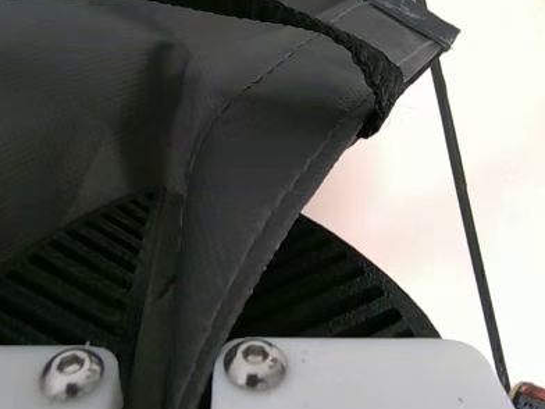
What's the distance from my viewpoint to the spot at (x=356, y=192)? approx. 18.6 in
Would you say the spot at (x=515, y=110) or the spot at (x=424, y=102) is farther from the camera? the spot at (x=515, y=110)
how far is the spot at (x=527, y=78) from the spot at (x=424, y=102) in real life approx. 7.8 in
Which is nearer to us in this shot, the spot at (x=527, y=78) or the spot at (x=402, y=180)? the spot at (x=402, y=180)
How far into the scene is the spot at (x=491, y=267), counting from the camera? approx. 22.5 in
